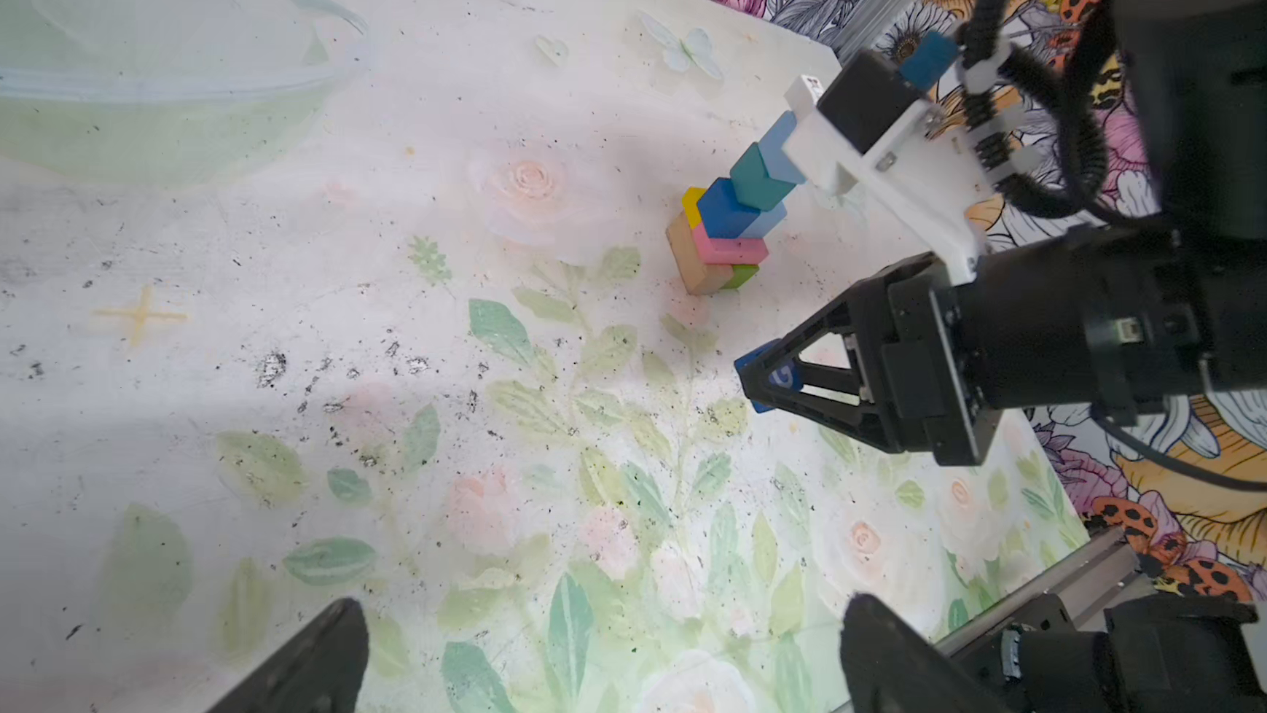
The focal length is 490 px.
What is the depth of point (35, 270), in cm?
22.4
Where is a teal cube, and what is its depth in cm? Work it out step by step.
Pixel: (758, 189)
Edge pixels: (738, 161), (777, 205)
Span in pixels = sqrt((777 - 738)**2 + (205 - 161)**2) = 59 px
Physical span ~ 4.1 cm
Distance = focal length * physical span / span in pixels = 490 * 4.1 / 59 = 34.1 cm
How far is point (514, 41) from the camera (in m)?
0.437
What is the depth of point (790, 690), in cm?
30.6
